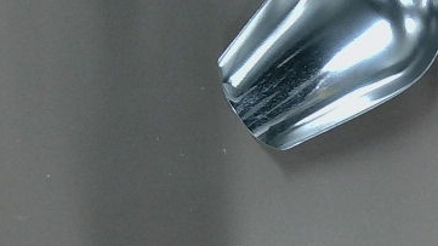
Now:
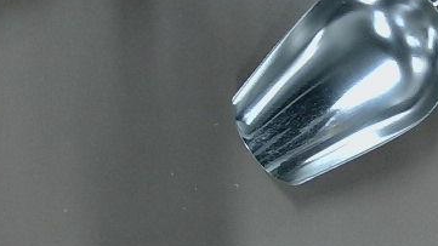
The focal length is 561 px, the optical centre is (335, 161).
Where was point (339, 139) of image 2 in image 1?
[328, 103]
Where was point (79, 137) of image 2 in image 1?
[61, 101]
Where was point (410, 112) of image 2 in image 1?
[402, 74]
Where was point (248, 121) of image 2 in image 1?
[234, 83]
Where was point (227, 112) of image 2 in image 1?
[214, 74]
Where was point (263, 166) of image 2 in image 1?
[251, 131]
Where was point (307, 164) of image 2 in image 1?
[296, 128]
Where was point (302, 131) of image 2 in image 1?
[291, 95]
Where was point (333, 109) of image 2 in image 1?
[323, 72]
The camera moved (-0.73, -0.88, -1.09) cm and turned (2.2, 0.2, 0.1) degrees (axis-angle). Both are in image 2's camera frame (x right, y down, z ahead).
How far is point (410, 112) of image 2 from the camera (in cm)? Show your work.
Match in image 1: (402, 74)
Lens distortion: small
With the camera's turn undone = (402, 74) rotated by (-2.2, -0.2, -0.1) degrees = (400, 96)
Disparity in y = 96 − 112 = -16 px
Pixels from centre = 96 − 161 = -65 px
Depth = (focal length × move down − pixels from centre × move ahead) / disparity = (561 × (-0.88) − (-65) × (-1.09)) / (-16) = (-493.68 − 70.85) / (-16) = -564.53 / (-16) = 35.3 cm
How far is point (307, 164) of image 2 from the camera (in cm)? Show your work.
Match in image 1: (296, 128)
Lens distortion: small
With the camera's turn undone = (296, 128) rotated by (-2.2, -0.2, -0.1) degrees = (294, 150)
Disparity in y = 150 − 164 = -14 px
Pixels from centre = 150 − 161 = -11 px
Depth = (focal length × move down − pixels from centre × move ahead) / disparity = (561 × (-0.88) − (-11) × (-1.09)) / (-14) = (-493.68 − 11.99) / (-14) = -505.67 / (-14) = 36.1 cm
